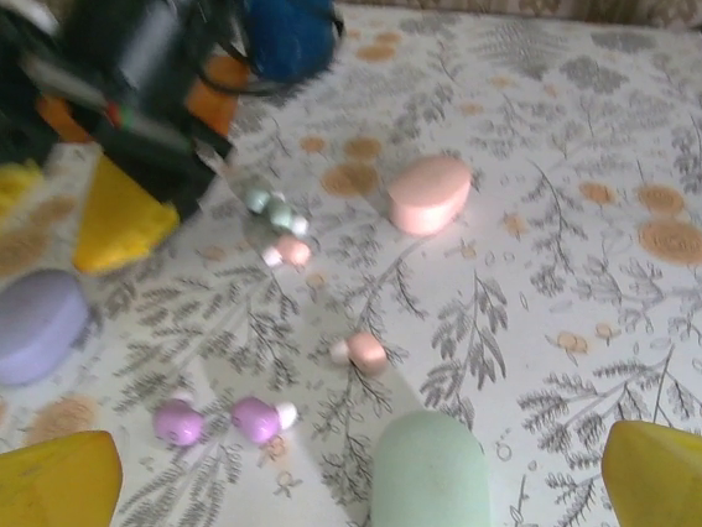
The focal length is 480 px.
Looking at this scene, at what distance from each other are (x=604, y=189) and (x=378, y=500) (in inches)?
10.04

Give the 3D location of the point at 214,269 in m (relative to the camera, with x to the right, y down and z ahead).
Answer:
(-0.079, 0.003, 0.279)

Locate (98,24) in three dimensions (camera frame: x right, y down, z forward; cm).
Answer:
(-9.5, -9.0, 18.1)

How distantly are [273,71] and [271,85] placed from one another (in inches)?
0.50

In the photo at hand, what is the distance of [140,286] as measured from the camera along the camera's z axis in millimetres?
272

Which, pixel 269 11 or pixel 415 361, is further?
pixel 269 11

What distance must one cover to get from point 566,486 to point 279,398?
12.4 cm

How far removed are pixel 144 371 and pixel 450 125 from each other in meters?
0.284

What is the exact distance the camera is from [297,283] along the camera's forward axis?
0.268 metres

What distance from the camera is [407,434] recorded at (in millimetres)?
178

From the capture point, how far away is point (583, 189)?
0.317 meters

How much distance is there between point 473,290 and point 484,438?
0.084 meters

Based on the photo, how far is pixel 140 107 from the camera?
0.635ft

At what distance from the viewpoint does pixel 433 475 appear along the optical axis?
16.6 cm

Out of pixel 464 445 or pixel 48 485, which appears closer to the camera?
pixel 48 485

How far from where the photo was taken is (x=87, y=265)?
24.9 cm

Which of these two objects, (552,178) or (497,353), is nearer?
(497,353)

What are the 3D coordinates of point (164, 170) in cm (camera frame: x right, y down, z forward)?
(-9.1, -4.5, 23.4)

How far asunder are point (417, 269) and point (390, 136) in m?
0.144

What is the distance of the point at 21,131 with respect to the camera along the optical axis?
164 mm

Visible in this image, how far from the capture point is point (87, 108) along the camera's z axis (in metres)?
0.185

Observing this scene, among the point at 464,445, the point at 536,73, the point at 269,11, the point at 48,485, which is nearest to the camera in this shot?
the point at 48,485

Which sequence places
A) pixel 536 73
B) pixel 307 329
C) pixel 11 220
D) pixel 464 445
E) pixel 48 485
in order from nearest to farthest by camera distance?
pixel 48 485, pixel 464 445, pixel 307 329, pixel 11 220, pixel 536 73
